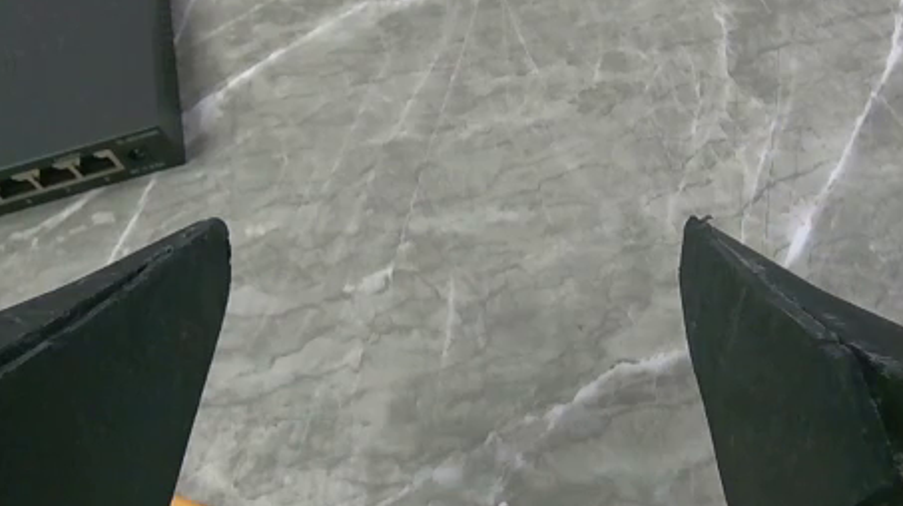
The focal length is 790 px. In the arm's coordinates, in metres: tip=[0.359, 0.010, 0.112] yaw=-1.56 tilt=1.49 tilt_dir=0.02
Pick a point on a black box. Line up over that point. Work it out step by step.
Black box: at (26, 90)
Going straight down, the gripper lands at: (495, 407)
Error right in the image ~ -0.168 m
Error up in the image ~ 0.109 m
Image right, in the arm's axes = (cos(yaw), sin(yaw)) = (cos(-1.56), sin(-1.56)) = (0.011, -1.000)
Image up, in the arm's axes = (-sin(yaw), cos(yaw)) = (1.000, 0.011)
Move = error right * image right + error up * image up = -0.168 * (0.011, -1.000) + 0.109 * (1.000, 0.011) = (0.107, 0.169) m
Target = tip + move = (0.359, 0.010) + (0.107, 0.169) = (0.466, 0.179) m
Length of the move = sqrt(0.107**2 + 0.169**2) = 0.200 m
Lined up already (within 0.02 m)? 0.200 >= 0.02, so no
